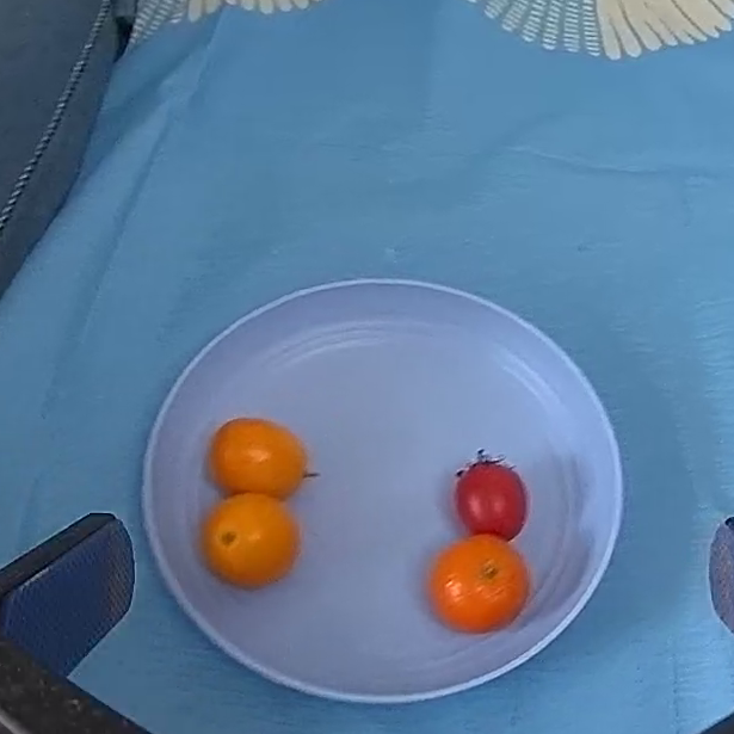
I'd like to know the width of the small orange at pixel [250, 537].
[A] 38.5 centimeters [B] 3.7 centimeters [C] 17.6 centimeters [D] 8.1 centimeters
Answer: [B] 3.7 centimeters
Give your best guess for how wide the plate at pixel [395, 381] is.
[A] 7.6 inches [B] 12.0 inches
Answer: [A] 7.6 inches
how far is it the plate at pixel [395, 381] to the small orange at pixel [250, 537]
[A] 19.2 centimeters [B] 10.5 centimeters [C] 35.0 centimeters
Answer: [B] 10.5 centimeters
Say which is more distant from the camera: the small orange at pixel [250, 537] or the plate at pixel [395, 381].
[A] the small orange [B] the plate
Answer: [B] the plate
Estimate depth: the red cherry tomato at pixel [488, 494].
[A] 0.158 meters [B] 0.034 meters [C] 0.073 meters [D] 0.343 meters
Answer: [D] 0.343 meters
